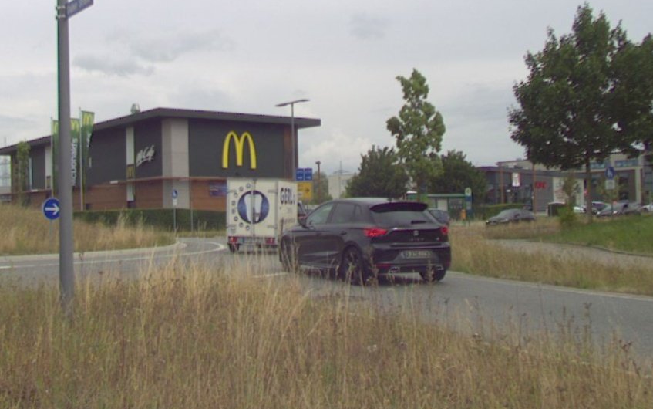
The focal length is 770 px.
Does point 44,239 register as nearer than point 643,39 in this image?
Yes

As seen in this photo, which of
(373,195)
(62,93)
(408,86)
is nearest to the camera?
(62,93)

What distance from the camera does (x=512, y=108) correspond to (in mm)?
31457

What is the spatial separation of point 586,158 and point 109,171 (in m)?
47.8

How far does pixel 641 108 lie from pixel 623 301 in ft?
69.4

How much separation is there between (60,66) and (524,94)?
26.1m

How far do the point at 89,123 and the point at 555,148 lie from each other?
1737 inches

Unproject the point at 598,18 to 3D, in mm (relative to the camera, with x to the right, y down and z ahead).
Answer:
(10450, -7080, 31856)

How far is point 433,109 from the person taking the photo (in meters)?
28.3

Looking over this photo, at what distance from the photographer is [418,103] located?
91.7ft

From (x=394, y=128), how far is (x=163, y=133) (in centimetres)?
3636

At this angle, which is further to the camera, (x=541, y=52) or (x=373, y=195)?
(x=373, y=195)

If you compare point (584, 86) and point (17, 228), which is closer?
point (17, 228)

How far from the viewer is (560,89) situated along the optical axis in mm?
29713

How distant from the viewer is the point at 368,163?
225 ft

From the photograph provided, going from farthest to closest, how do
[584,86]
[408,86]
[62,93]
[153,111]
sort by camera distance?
[153,111] → [584,86] → [408,86] → [62,93]

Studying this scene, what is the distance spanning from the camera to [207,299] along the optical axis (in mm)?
8983

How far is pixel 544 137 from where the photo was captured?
30.6m

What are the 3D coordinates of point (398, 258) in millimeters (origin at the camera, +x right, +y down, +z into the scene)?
(1080, 821, 12364)

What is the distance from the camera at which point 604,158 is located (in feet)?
101

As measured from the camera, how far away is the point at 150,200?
6280 centimetres

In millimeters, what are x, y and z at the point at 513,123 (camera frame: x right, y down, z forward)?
(7256, -3142, 31895)

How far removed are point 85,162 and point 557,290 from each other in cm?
5585
